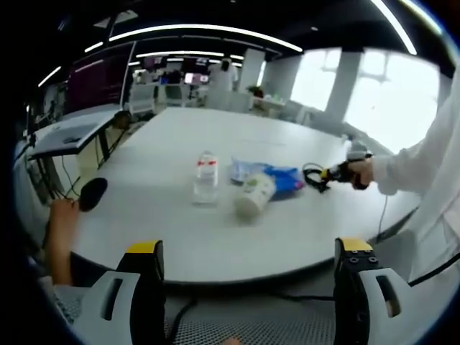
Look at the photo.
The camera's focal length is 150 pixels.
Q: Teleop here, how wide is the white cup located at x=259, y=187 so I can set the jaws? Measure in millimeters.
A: Best guess: 57 millimeters.
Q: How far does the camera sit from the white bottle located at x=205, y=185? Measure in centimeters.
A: The camera is 33 centimeters from the white bottle located at x=205, y=185.
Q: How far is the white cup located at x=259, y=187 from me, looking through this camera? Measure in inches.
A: Its depth is about 12 inches.
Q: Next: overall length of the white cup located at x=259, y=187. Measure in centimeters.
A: close to 10 centimeters
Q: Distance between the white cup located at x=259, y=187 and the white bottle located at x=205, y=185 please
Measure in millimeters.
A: Close to 121 millimeters.
